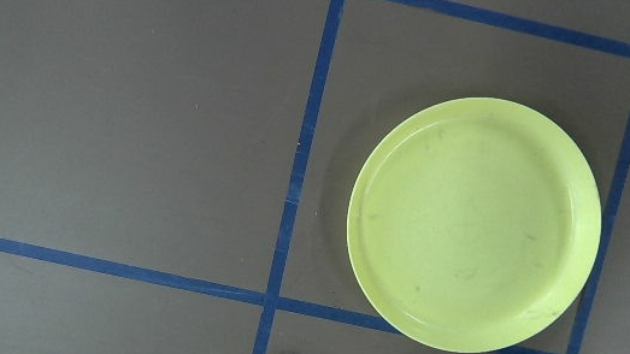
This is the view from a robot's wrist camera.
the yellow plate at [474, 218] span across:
18.5 centimeters
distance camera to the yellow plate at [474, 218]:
41.3 centimeters
